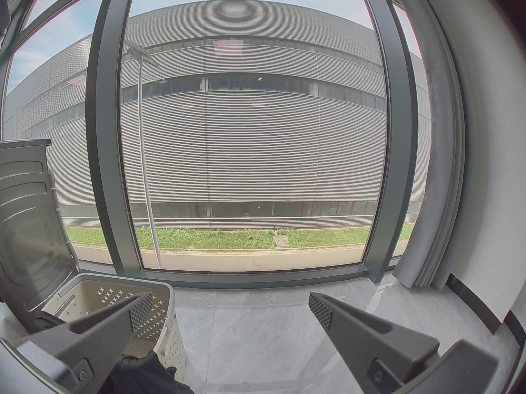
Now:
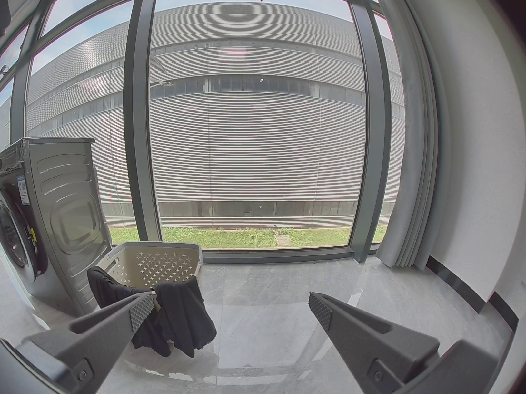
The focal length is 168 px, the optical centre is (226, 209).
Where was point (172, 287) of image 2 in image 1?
[122, 367]
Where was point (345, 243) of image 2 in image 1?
[357, 257]
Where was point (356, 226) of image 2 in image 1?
[372, 240]
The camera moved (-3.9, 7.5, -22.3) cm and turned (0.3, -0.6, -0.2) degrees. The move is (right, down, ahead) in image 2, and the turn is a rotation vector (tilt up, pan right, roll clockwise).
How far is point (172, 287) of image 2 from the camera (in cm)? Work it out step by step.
In image 1: (122, 367)
Lens distortion: too large to triangulate
Depth ≈ 42.6 cm
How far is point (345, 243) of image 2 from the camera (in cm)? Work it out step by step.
In image 1: (357, 257)
Lens distortion: too large to triangulate
Depth ≈ 112.6 cm
